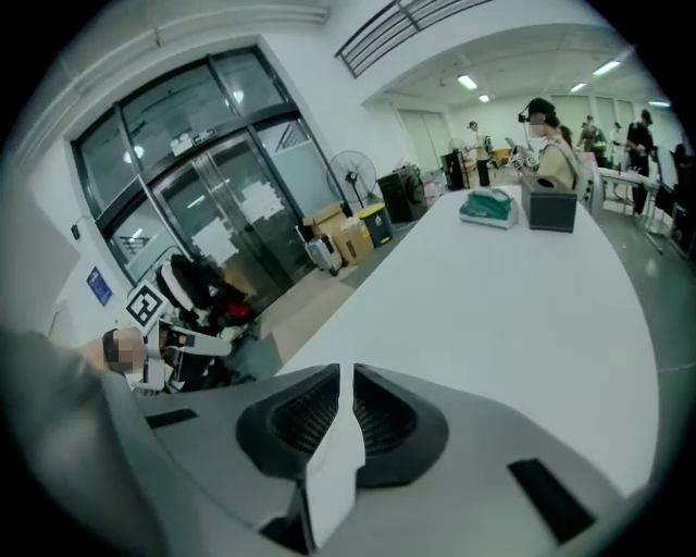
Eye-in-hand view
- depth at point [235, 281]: 212.8cm
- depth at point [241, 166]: 182.5cm
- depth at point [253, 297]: 233.5cm
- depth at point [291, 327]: 177.6cm
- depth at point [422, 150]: 377.0cm
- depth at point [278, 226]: 235.9cm
